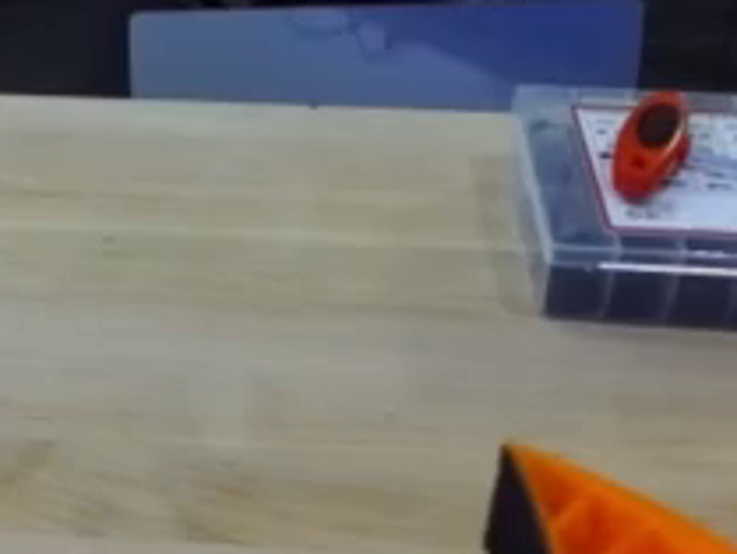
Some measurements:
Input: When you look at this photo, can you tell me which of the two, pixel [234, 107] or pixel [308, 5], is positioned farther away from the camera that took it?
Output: Farther: pixel [308, 5]
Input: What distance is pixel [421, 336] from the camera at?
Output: Maybe 49.3 centimeters.
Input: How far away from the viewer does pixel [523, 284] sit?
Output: 53.0 centimeters or so.
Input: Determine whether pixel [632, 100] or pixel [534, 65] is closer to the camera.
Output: Pixel [632, 100] sits closer.
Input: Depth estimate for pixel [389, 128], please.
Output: It's 63.2 centimeters away.
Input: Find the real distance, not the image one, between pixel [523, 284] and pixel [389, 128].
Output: About 13.6 centimeters.
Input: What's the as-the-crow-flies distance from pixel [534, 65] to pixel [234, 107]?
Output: Estimated: 97.3 centimeters.
